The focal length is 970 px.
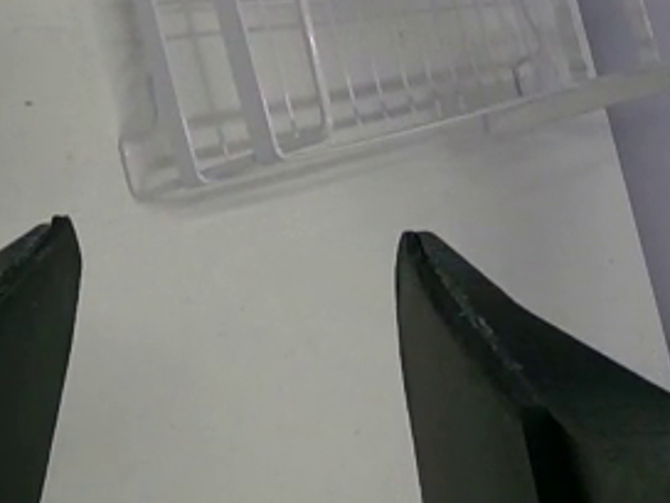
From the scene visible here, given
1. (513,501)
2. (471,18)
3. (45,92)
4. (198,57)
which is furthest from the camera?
(471,18)

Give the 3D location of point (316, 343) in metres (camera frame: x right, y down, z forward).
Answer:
(-0.011, 0.052, 0.564)

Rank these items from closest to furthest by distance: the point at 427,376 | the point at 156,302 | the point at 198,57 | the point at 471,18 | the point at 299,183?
the point at 427,376
the point at 156,302
the point at 198,57
the point at 299,183
the point at 471,18

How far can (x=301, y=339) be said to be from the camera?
55.7 cm

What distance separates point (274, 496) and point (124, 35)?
256mm

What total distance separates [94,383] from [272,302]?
12.2cm

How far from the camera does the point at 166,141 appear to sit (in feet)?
1.652

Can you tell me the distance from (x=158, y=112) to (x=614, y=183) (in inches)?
19.00

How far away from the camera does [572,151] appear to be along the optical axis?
2.659ft

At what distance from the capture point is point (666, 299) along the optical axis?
910 mm

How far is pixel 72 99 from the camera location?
46.5 centimetres

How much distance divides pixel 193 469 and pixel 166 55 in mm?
205

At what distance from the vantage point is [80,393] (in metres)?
0.450

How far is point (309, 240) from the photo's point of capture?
57.1 cm

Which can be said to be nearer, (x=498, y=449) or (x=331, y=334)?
(x=498, y=449)

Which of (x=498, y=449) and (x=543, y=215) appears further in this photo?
(x=543, y=215)

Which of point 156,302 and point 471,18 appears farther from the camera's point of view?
point 471,18

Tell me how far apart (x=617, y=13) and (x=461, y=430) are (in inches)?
32.96

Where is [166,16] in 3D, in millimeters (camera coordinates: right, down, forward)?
(-93, -129, 514)

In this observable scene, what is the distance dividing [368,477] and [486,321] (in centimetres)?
48.8

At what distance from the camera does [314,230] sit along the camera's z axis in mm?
575

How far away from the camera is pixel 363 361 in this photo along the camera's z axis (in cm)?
59.0

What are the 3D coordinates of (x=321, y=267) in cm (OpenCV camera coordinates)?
(-0.9, 0.8, 57.6)
